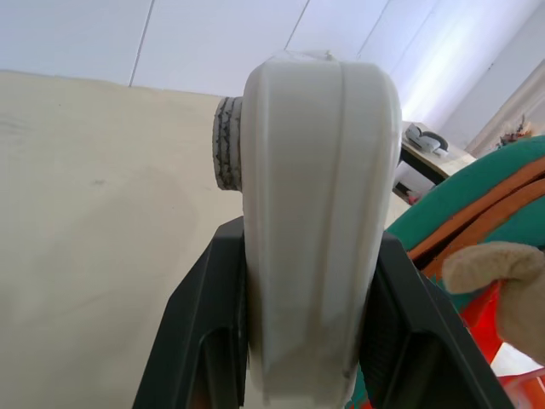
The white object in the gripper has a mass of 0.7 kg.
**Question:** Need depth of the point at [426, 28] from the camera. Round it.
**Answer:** 38 inches

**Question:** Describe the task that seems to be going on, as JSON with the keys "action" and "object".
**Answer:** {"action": "gripping and holding above or near a table", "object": "white plastic-looking container"}

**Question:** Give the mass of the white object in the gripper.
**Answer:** 0.7 kg

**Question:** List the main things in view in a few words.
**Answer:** White container, black gripper jaws, pale tabletop, green and brown striped item, red item, white wall.

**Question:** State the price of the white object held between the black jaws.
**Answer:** Can't tell from the photo.

